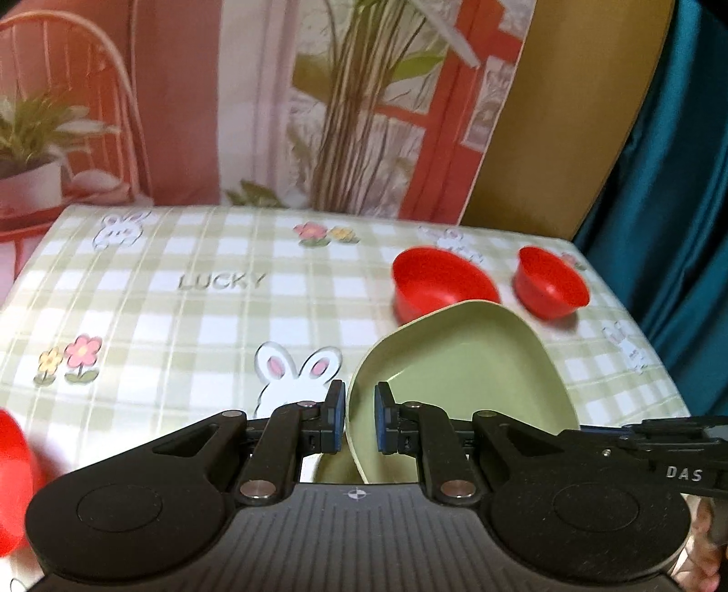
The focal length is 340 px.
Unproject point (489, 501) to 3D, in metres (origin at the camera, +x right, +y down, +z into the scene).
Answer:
(0.025, 0.037, 0.054)

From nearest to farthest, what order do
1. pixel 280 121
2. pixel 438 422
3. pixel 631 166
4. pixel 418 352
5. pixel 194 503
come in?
pixel 194 503
pixel 438 422
pixel 418 352
pixel 280 121
pixel 631 166

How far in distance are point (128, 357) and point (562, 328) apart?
1.655 ft

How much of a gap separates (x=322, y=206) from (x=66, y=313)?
401mm

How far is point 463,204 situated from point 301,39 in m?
0.365

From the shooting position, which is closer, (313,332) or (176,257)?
(313,332)

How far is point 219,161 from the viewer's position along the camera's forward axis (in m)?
0.429

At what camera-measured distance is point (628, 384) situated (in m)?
0.353

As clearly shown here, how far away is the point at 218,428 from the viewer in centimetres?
8.4

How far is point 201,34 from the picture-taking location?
0.889 feet

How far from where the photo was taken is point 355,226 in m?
0.465

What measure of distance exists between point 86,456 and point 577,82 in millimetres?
802

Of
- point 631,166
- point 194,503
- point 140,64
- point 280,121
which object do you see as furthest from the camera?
point 631,166

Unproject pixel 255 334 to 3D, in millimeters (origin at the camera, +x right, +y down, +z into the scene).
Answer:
(-93, 26, 304)

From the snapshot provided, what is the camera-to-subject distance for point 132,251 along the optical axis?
0.342 meters

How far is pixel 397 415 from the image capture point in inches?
4.35

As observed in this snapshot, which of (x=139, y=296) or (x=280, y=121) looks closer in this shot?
(x=139, y=296)

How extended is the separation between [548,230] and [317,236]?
1.655 feet

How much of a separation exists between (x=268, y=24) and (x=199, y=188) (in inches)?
10.41

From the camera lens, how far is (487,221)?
24.81 inches

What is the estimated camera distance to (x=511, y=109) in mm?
454

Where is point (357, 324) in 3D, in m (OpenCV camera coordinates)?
(0.000, 0.018, 0.340)

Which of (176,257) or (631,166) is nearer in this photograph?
(176,257)
